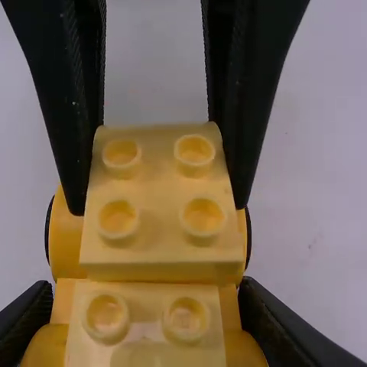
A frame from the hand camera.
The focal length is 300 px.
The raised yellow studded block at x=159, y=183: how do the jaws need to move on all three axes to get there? Using the gripper's own axes, the move from the fingertips to the raised yellow studded block at x=159, y=183 is 0.1 inches to the right, 1.7 inches up and 0.3 inches back.
